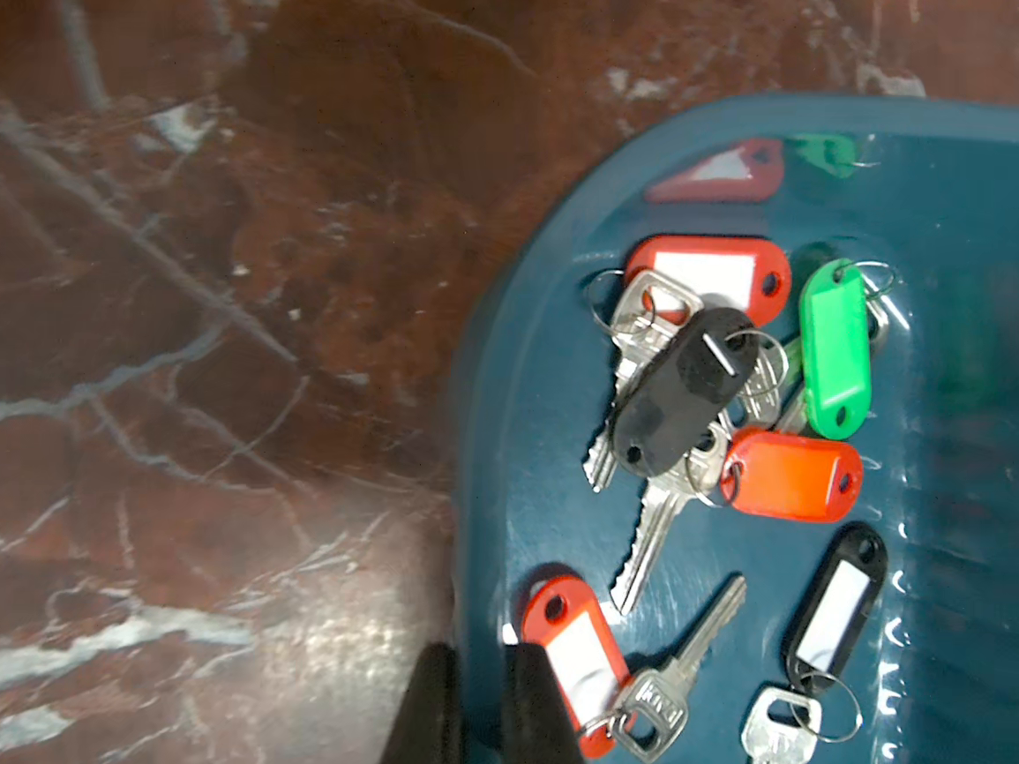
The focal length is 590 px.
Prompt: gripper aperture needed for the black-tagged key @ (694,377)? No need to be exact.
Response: 2 cm

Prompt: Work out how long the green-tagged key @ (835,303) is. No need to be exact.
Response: 5 cm

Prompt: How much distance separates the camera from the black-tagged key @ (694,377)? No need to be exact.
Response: 15 cm

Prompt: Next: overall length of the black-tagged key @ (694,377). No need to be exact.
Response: 5 cm

